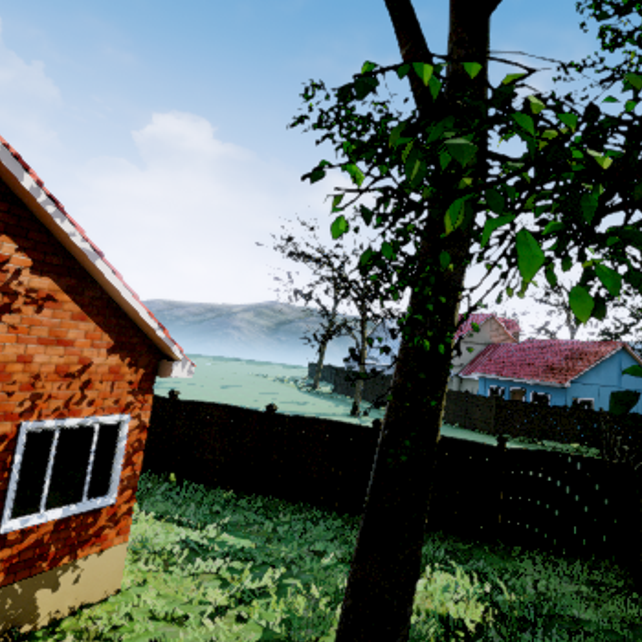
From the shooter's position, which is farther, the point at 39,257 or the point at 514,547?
the point at 514,547

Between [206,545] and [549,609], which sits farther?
[206,545]

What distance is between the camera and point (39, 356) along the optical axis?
8731mm

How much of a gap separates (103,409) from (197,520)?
5.80 meters

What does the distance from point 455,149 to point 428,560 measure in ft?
43.2

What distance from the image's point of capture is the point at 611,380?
129ft

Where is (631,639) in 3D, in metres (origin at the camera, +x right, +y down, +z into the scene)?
(5.27, 5.30, 9.73)

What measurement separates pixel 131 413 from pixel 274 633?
162 inches

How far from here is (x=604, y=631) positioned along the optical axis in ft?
33.0

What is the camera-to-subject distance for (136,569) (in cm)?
1128

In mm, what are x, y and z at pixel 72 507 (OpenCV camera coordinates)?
(-3546, 2672, 9608)

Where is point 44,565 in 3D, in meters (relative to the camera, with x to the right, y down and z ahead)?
(-3.76, 3.37, 9.30)

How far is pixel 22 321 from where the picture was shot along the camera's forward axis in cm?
842

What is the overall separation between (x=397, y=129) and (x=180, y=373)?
9501mm

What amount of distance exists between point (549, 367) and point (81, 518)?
36.9 metres

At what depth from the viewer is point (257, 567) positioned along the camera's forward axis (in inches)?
478

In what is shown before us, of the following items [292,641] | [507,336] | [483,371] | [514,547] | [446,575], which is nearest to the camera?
[292,641]

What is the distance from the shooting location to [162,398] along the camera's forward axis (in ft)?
62.3

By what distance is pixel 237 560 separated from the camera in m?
12.5

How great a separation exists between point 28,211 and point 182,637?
20.2 feet

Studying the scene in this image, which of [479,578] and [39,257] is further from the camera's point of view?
[479,578]

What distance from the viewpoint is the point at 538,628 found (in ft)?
32.7

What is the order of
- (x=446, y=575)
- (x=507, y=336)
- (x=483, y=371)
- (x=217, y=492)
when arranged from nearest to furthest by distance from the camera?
1. (x=446, y=575)
2. (x=217, y=492)
3. (x=483, y=371)
4. (x=507, y=336)
